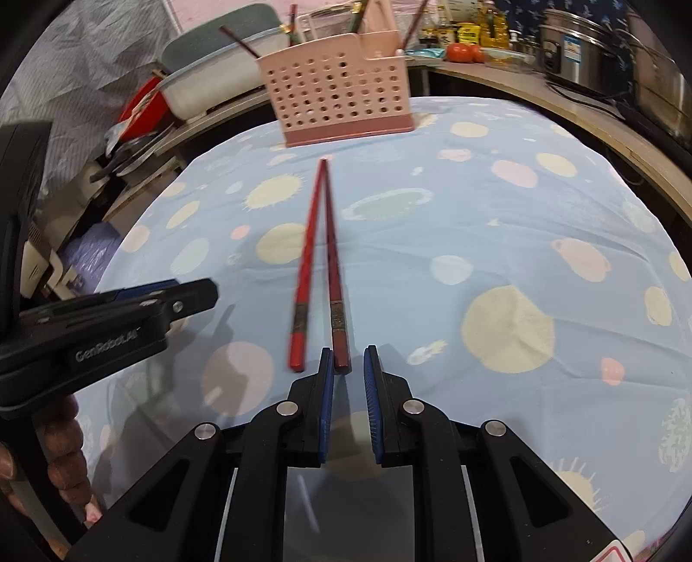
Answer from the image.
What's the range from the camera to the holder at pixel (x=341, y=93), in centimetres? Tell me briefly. Relative to the camera, the holder at pixel (x=341, y=93) sits at a depth of 26.4 cm.
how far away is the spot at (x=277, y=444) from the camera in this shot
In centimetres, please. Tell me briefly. Relative to the camera, the spot at (x=277, y=444) sits at a depth of 6.1 cm.
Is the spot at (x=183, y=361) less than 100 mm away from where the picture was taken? No
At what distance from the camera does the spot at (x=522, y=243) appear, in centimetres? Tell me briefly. The z-distance from the camera to the spot at (x=522, y=243) is 15.1 cm.
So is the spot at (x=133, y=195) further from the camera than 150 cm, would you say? No
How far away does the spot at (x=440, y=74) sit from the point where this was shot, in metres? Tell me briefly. The spot at (x=440, y=74) is at a depth of 0.531 m.
